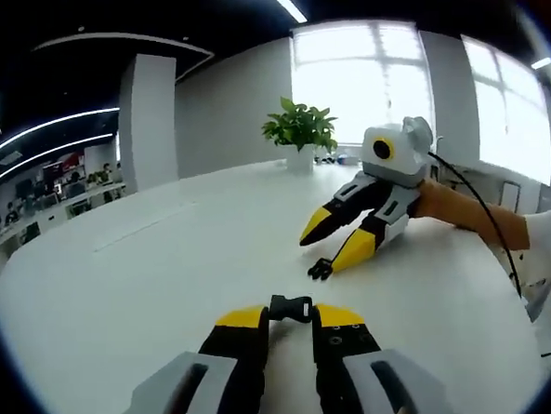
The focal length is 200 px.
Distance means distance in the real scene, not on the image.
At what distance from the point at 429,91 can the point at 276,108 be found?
197.5 cm

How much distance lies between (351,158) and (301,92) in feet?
5.103

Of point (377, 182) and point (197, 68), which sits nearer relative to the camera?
point (377, 182)

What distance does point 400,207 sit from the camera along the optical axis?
17.7 cm

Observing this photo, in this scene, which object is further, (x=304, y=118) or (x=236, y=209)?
(x=304, y=118)

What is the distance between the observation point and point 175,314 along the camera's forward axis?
130 mm

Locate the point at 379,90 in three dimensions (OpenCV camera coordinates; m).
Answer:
(1.205, -1.388, 1.782)

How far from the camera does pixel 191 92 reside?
2956mm

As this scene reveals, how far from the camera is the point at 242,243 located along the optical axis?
0.823 feet

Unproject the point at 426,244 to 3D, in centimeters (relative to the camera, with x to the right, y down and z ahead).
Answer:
(19.8, 4.7, 20.0)

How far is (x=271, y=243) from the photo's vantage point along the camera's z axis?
0.812 ft

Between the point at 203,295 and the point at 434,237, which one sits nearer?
the point at 203,295

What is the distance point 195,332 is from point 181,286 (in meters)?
0.065

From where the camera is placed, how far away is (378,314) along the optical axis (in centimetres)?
11.5

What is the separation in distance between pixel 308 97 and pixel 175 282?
2548 millimetres

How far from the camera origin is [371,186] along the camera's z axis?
21.4 centimetres

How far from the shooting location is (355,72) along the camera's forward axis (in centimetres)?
183.1

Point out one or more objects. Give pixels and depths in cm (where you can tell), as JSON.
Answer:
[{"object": "potted plant", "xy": [301, 130], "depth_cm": 85.9}, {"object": "buckle", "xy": [291, 308], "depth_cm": 11.5}, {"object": "cable", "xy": [497, 228]}]
